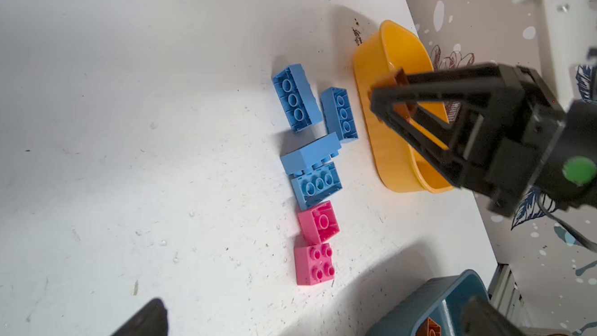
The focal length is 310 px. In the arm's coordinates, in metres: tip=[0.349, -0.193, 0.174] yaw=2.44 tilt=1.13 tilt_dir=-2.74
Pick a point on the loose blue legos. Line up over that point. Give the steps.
Loose blue legos: at (295, 97)
Spot straight below the gripper: (140, 309)
Offset right in the picture ≈ 0.105 m
Offset up in the picture ≈ 0.191 m
Picture right, in the arm's axes = (cos(yaw), sin(yaw)) = (cos(2.44), sin(2.44)) = (-0.764, 0.645)
Picture up, in the arm's axes = (-sin(yaw), cos(yaw)) = (-0.645, -0.764)
Move = offset right · picture right + offset up · picture up = 0.105 · (-0.764, 0.645) + 0.191 · (-0.645, -0.764) = (-0.203, -0.078) m
Target = tip + move = (0.349, -0.193) + (-0.203, -0.078) = (0.146, -0.271) m
Distance to move = √((-0.203)² + (-0.078)²) = 0.217 m
Lined up before the move (within 0.02 m)? 0.217 ≥ 0.02, so no
